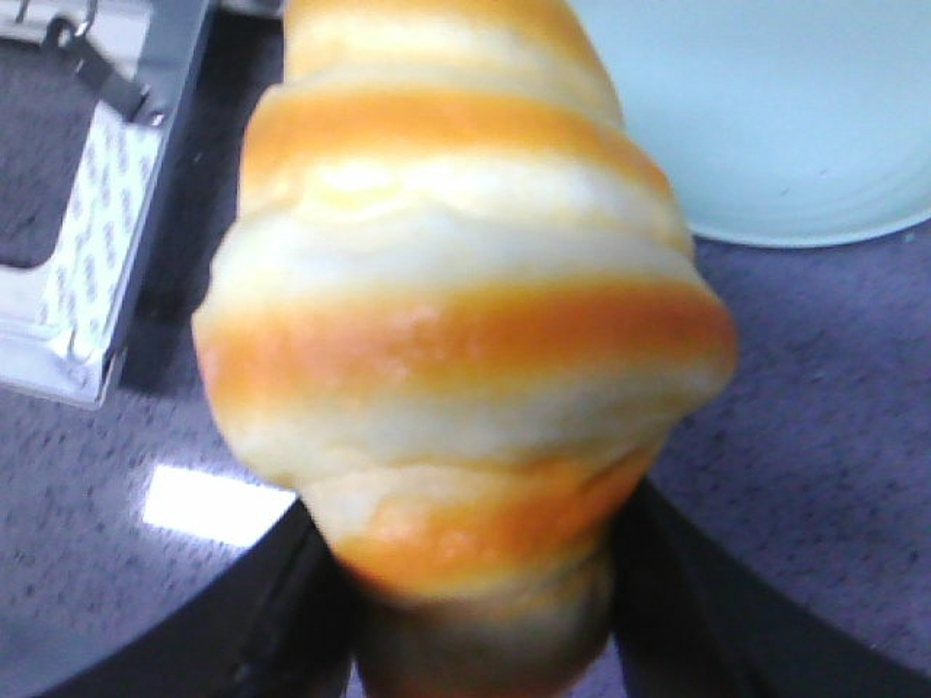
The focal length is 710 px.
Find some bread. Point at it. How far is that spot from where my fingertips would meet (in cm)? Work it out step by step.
Where the fingertips would meet: pixel (479, 528), depth ~ 11.7 cm
Bread: pixel (467, 320), depth ~ 8.1 cm
Ahead = object depth - fingertip depth = 8.1 - 11.7 = -3.6 cm
Right of the fingertips ~ -0.2 cm
Down from the fingertips ~ -3.3 cm
Distance = sqrt(ahead**2 + right**2 + down**2) = sqrt((-3.6)**2 + (-0.2)**2 + (-3.3)**2) = 4.9 cm
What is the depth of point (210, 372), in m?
0.094
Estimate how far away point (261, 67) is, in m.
0.293
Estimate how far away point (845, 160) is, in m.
0.262
